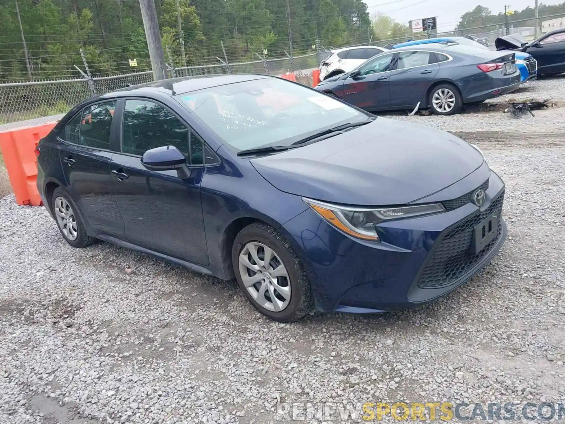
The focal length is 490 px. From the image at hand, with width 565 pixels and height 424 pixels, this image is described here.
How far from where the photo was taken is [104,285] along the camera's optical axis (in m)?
4.45

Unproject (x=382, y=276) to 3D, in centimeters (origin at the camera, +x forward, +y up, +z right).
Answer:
(287, -38, 59)

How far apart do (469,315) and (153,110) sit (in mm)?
2847

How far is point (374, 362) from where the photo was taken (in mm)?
2886

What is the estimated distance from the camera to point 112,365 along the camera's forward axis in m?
3.24

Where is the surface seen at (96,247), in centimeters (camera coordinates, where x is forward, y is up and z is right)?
(538, -39, -205)

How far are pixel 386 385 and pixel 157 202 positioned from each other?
7.32 feet

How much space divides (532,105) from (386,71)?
9.85 ft

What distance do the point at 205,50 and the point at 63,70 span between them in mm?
20211

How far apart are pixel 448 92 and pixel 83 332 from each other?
8.42m

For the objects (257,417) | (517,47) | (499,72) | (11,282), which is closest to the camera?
(257,417)

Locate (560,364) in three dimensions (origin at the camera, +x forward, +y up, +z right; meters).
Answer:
(2.63, -0.83, 1.51)

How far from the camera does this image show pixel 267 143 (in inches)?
140

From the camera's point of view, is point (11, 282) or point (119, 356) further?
point (11, 282)

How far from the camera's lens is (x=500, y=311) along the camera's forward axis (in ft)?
10.4

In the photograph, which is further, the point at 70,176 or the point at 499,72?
the point at 499,72

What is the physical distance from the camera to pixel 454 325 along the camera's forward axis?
310 centimetres

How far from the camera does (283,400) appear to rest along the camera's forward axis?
2696 mm

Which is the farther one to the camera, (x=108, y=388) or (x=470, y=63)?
(x=470, y=63)

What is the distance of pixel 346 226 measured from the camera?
112 inches

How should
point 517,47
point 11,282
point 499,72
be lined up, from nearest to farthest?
point 11,282 → point 499,72 → point 517,47

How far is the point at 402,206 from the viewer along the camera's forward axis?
2.85 m

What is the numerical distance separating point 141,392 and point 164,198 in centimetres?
147
